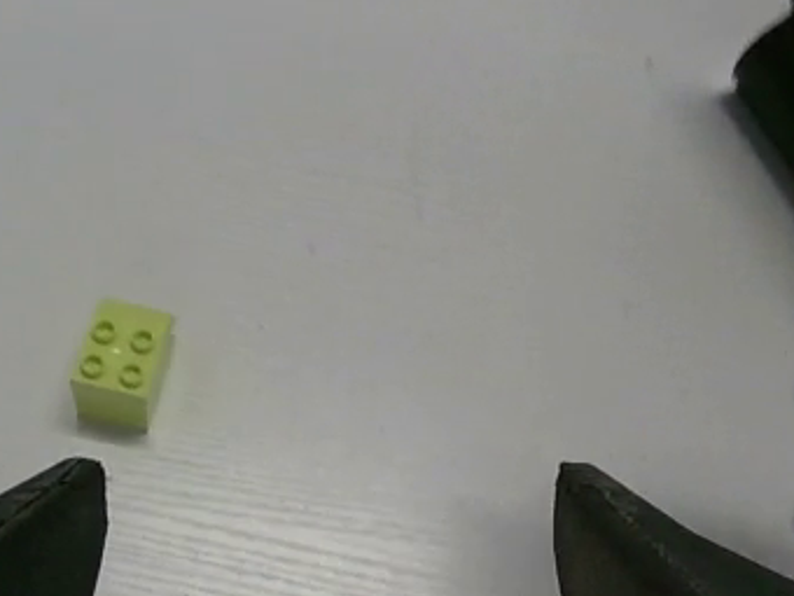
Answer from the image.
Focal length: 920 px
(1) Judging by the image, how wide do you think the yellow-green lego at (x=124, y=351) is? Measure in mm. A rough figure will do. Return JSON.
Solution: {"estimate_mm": 34}
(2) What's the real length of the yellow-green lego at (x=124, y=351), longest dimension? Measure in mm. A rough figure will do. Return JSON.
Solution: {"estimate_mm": 54}
